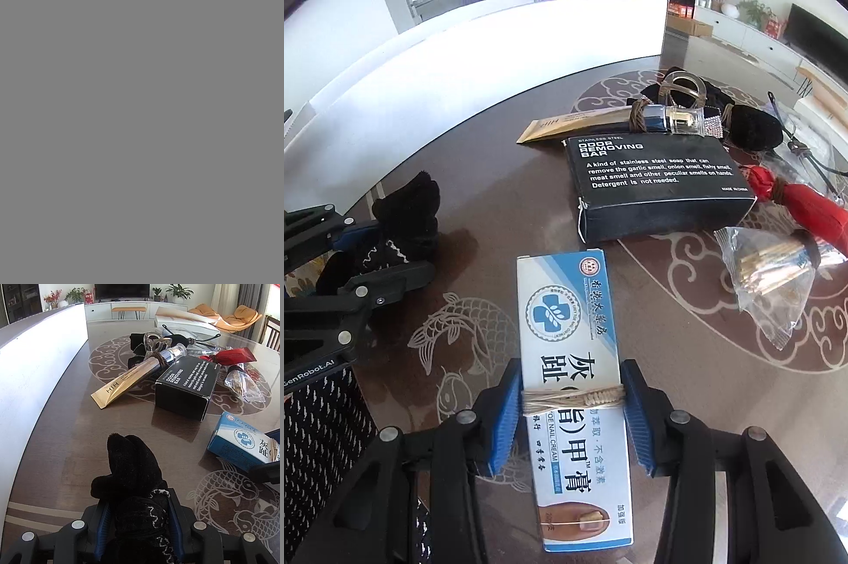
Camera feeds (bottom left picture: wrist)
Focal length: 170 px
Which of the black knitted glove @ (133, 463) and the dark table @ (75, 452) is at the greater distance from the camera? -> dark table
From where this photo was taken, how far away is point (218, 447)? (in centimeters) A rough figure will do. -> 14
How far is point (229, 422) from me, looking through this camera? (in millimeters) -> 148
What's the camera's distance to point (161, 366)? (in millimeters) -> 206
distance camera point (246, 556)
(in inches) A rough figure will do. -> 2
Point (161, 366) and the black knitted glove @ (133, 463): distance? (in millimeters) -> 145
